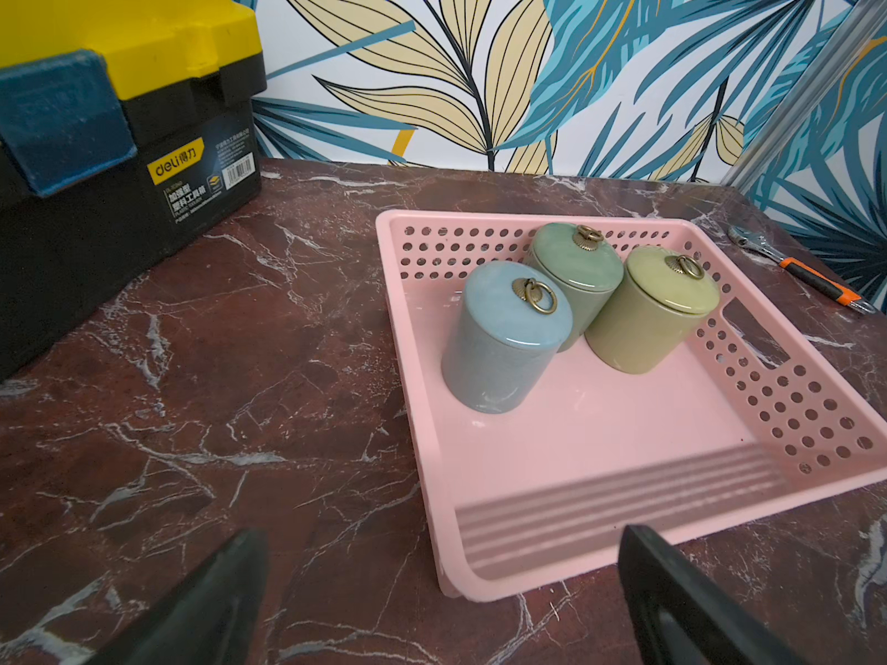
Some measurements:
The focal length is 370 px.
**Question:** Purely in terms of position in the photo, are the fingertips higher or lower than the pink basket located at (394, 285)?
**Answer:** lower

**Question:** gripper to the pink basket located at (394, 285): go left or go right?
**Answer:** left

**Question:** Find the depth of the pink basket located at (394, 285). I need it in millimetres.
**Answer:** 255 millimeters

